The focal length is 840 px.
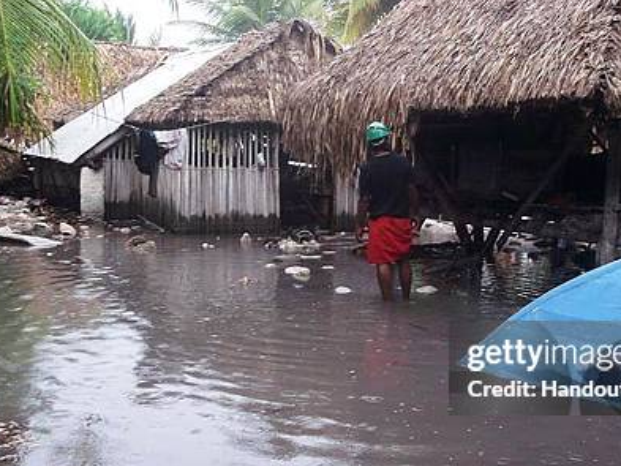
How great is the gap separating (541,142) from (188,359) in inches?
224

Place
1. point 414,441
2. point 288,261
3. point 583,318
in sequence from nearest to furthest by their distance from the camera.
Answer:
point 583,318 → point 414,441 → point 288,261

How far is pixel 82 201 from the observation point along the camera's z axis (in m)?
19.6

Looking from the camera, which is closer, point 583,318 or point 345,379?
point 583,318

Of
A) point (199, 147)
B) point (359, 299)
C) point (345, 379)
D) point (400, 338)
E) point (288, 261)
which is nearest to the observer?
point (345, 379)

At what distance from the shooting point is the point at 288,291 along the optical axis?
9.22 meters

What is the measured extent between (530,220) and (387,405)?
5180mm

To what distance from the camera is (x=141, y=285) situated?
31.9 feet

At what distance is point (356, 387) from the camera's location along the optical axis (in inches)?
207

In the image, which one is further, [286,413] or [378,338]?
[378,338]

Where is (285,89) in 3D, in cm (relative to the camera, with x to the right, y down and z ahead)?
(-49, -282, 1671)

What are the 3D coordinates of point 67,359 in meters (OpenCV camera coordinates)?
(-1.70, 0.89, 6.00)

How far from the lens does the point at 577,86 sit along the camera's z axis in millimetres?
7015

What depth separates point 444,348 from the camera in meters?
6.29

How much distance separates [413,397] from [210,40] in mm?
28040

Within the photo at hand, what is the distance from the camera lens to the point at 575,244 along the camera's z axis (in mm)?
10662

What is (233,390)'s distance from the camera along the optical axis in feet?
17.0

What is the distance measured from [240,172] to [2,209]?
6.93 meters

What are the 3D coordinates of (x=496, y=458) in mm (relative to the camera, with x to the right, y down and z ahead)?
(882, 1070, 3934)

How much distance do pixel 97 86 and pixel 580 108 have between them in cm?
498

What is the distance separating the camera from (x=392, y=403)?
192 inches

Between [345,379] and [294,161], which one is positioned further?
[294,161]

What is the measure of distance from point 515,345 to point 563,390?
0.32 m
